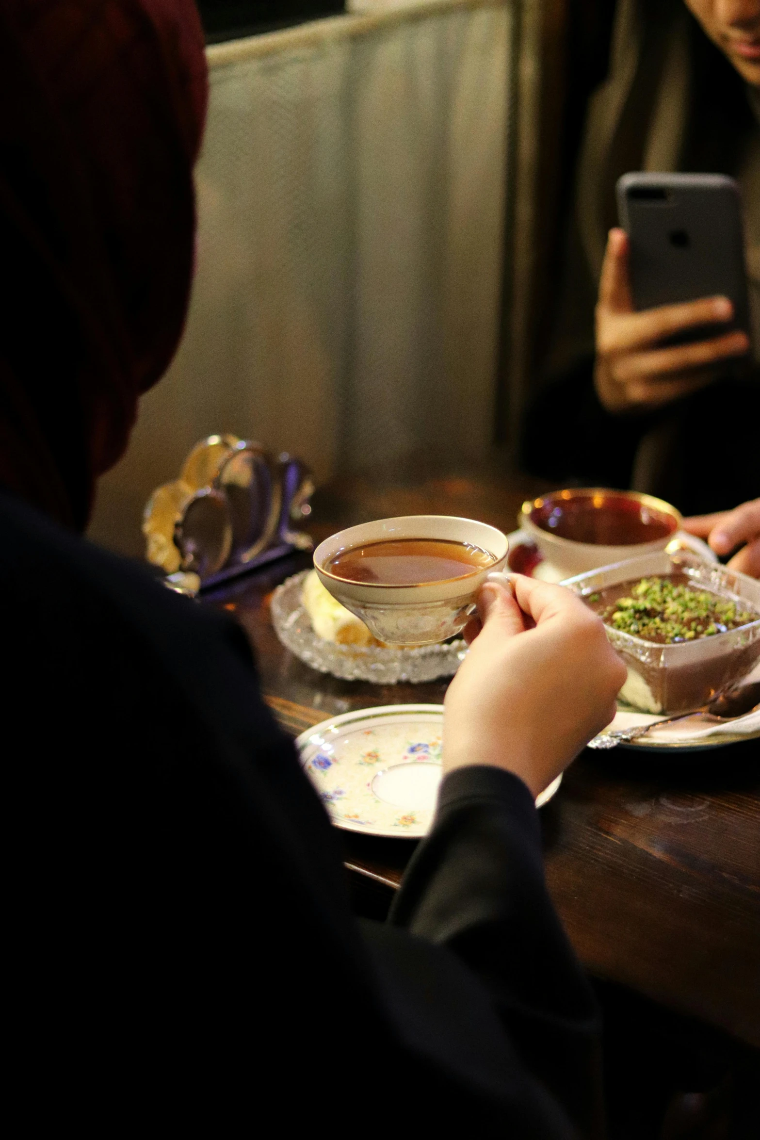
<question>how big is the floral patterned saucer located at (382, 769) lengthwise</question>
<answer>approx. 130 millimeters</answer>
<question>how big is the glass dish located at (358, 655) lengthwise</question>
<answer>approx. 106 millimeters</answer>
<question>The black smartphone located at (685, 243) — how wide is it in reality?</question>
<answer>approx. 92 millimeters</answer>
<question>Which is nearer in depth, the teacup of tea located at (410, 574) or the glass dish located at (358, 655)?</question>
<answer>the teacup of tea</answer>
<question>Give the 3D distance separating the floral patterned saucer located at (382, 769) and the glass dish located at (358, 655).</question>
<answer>approx. 113 millimeters</answer>
